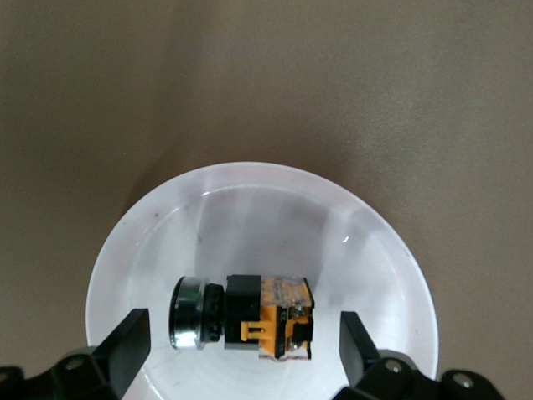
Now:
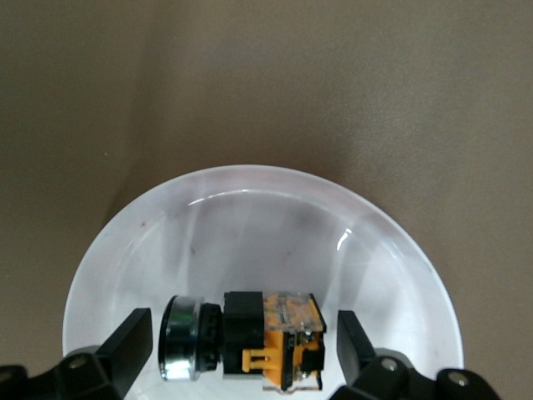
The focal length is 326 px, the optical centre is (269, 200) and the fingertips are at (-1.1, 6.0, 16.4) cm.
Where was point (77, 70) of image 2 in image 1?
[101, 76]
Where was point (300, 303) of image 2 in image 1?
[294, 284]
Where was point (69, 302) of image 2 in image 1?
[92, 283]
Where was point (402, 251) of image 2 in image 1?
[388, 243]
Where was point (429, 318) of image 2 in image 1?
[410, 302]
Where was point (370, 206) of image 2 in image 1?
[359, 201]
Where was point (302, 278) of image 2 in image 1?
[297, 264]
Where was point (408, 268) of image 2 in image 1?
[392, 258]
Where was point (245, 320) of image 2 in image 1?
[244, 297]
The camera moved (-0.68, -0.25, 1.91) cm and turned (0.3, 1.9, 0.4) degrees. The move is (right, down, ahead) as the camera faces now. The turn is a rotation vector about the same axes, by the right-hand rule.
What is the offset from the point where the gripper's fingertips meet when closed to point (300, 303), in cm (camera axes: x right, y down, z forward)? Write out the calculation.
In image 1: (294, 284)
Lens distortion: small
Corrected for the turn = (294, 284) rotated by (-0.3, -1.9, -0.4) degrees = (284, 286)
Disparity in y = 286 - 303 = -17 px
Pixels from centre = 286 - 200 = 86 px
Depth = (focal length * move down - pixels from centre * move ahead) / disparity = (326 * (-0.25) - 86 * 1.91) / (-17) = (-81.5 - 164.26) / (-17) = -245.76 / (-17) = 14.5 cm
Right of the camera = (x - centre x) * depth / focal length = (300 - 269) * 14.5 / 326 = 1.4 cm
Down from the camera = (y - centre y) * depth / focal length = (303 - 200) * 14.5 / 326 = 4.6 cm
Offset = (right, down, depth) - fingertips = (1.4, 4.6, 14.5) - (-1.1, 6.0, 16.4) = (2.5, -1.4, -1.9) cm
Between the fingers? maybe
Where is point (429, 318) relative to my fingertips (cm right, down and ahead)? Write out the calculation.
In image 1: (410, 302)
Lens distortion: small
Corrected for the turn = (410, 302) rotated by (-0.3, -1.9, -0.4) degrees = (398, 302)
Disparity in x = 398 - 429 = -31 px
Pixels from centre = 398 - 269 = 129 px
Depth = (focal length * move right - pixels from centre * move ahead) / disparity = (326 * (-0.68) - 129 * 1.91) / (-31) = (-221.68 - 246.39) / (-31) = -468.07 / (-31) = 15.1 cm
Right of the camera = (x - centre x) * depth / focal length = (429 - 269) * 15.1 / 326 = 7.4 cm
Down from the camera = (y - centre y) * depth / focal length = (318 - 200) * 15.1 / 326 = 5.5 cm
Offset = (right, down, depth) - fingertips = (7.4, 5.5, 15.1) - (-1.1, 6.0, 16.4) = (8.5, -0.5, -1.3) cm
Between the fingers? no
